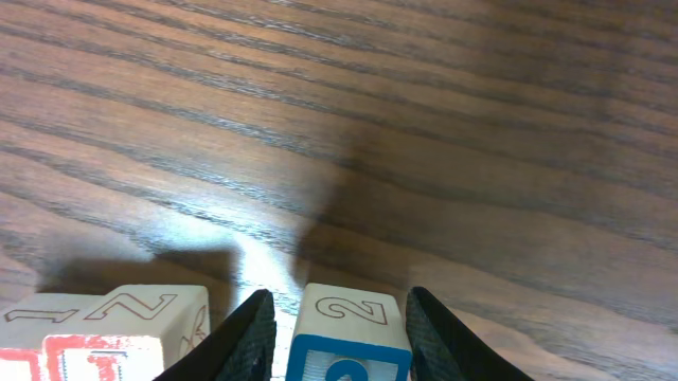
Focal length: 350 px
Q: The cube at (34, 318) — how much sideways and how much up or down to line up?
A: Left by 8.7 centimeters / down by 0.4 centimeters
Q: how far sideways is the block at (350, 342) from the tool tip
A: Right by 0.3 centimeters
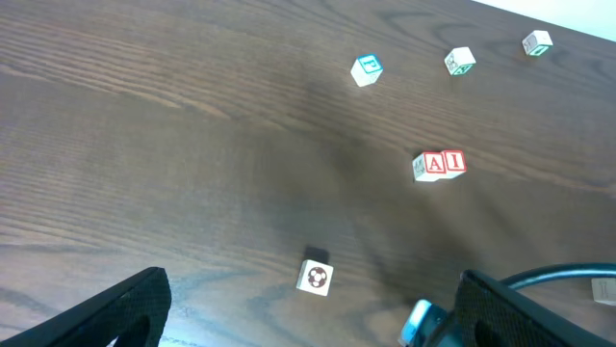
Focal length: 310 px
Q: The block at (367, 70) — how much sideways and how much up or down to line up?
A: Right by 7.9 centimeters / up by 0.9 centimeters
